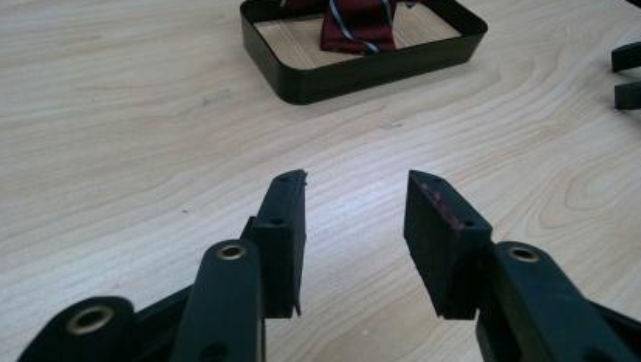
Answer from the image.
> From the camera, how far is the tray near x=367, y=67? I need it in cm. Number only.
24.5
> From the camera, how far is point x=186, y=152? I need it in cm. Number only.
20.4
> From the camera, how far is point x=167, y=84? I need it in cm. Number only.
23.7
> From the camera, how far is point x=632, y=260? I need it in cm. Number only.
20.1
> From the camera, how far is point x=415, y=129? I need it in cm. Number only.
24.5
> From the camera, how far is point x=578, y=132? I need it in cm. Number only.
26.7
